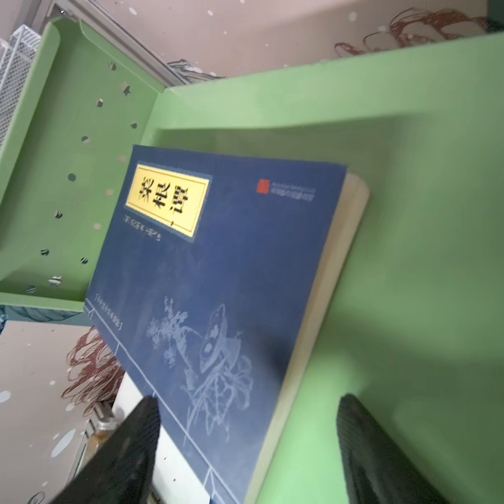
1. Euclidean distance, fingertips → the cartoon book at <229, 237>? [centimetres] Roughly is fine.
approx. 7 centimetres
